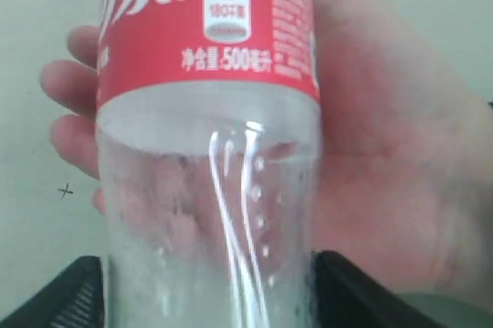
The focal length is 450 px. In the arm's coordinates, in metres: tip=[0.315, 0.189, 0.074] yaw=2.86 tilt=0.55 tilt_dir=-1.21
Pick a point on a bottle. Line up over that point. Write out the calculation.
Bottle: at (207, 121)
Spot straight below the gripper: (209, 288)
Offset right in the image: about 0.004 m
Offset up in the image: about 0.043 m
Image right, in the arm's axes = (cos(yaw), sin(yaw)) = (cos(2.86), sin(2.86)) = (-0.961, 0.278)
Image up, in the arm's axes = (-sin(yaw), cos(yaw)) = (-0.278, -0.961)
Move = offset right * image right + offset up * image up = 0.004 * (-0.961, 0.278) + 0.043 * (-0.278, -0.961) = (-0.016, -0.040) m
Target = tip + move = (0.315, 0.189) + (-0.016, -0.040) = (0.299, 0.149) m
Length of the move = sqrt((-0.016)^2 + (-0.040)^2) = 0.043 m
Lined up before moving (within 0.02 m)? 0.043 >= 0.02, so no
